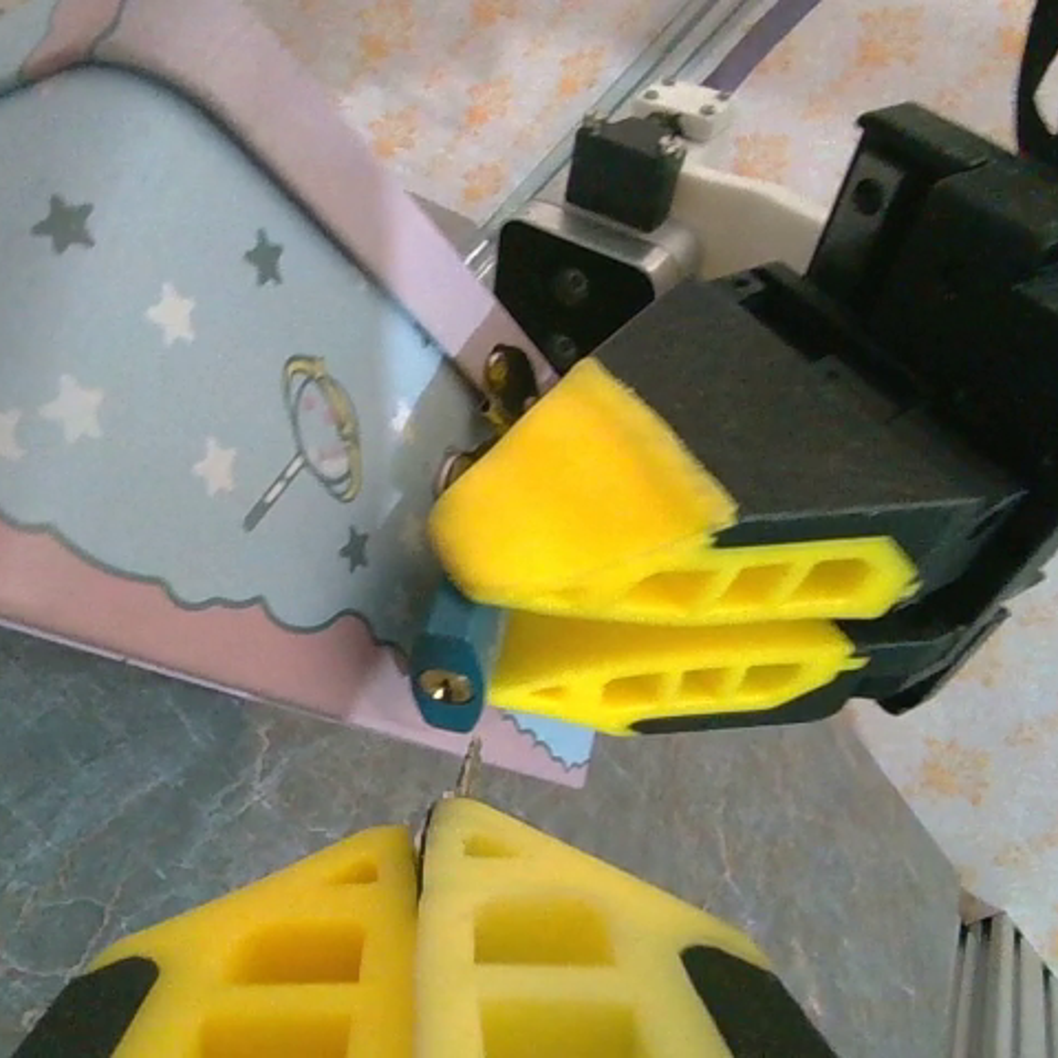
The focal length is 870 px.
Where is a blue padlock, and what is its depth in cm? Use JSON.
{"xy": [457, 644], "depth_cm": 11.5}
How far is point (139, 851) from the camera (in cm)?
22.2
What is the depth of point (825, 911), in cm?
46.3
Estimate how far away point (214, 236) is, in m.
0.099
